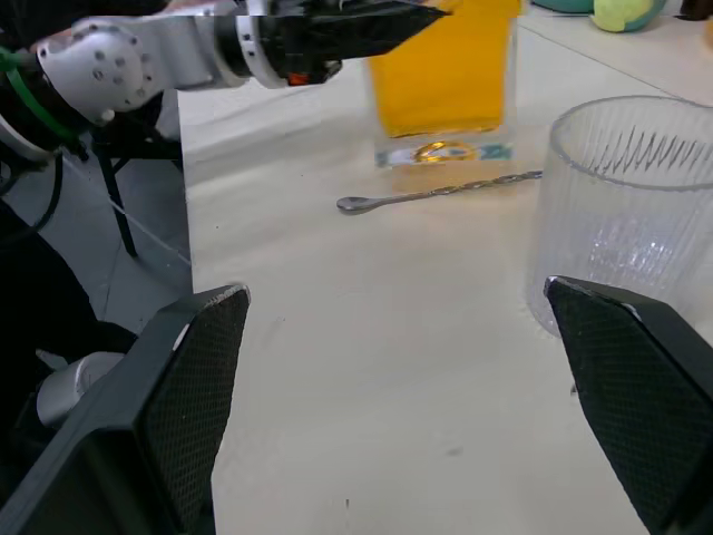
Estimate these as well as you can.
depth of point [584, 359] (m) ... 0.087
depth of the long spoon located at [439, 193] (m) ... 0.301
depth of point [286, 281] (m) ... 0.262
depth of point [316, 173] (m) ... 0.339
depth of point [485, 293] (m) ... 0.236
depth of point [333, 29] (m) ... 0.249
